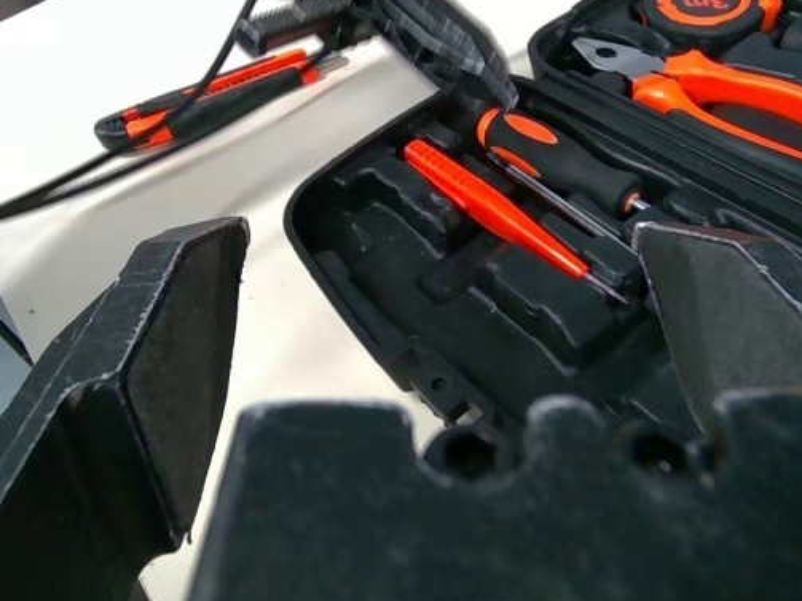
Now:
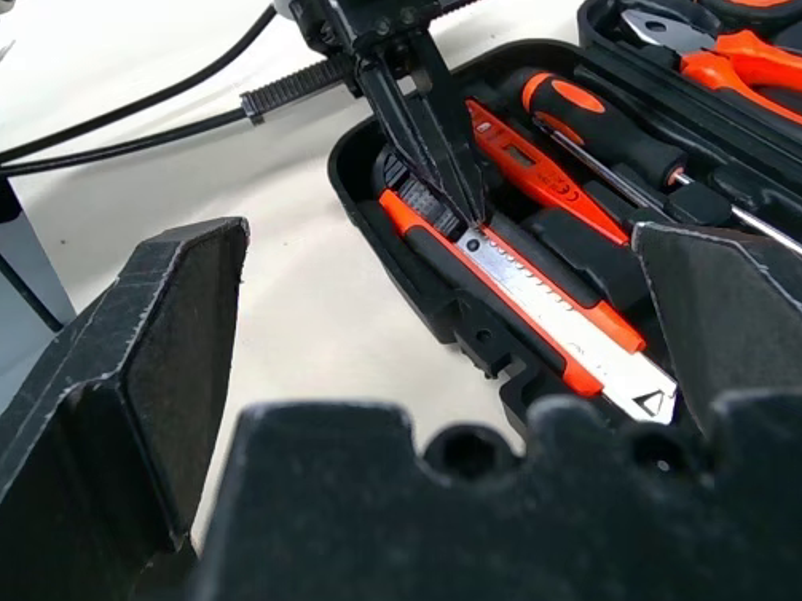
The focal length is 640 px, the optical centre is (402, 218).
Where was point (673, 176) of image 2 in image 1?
[629, 202]
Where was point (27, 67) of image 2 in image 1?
out of view
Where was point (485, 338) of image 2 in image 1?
[440, 386]
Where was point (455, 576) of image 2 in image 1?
on the gripper
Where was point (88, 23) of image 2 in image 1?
[57, 89]
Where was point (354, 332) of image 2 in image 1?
[315, 386]
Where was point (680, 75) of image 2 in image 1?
[630, 101]
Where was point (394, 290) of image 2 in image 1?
[355, 340]
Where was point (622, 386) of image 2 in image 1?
hidden
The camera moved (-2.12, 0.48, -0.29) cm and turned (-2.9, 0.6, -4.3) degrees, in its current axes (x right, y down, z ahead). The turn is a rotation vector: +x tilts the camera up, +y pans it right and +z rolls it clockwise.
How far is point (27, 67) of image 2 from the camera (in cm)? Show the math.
Match in image 1: out of view, so can't triangulate
Depth ≈ 41.6 cm
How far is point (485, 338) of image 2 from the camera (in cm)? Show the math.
Match in image 1: (440, 386)
Lens distortion: small
Corrected for the turn = (440, 386) rotated by (2.9, -0.6, 4.3) degrees = (422, 354)
Shift in x = 422 - 485 = -63 px
Pixels from centre = 422 - 402 = 20 px
Depth = (focal length * move right - pixels from centre * move ahead) / shift = (640 * (-2.12) - 20 * (-0.29)) / (-63) = (-1356.8 - (-5.8)) / (-63) = -1351 / (-63) = 21.4 cm
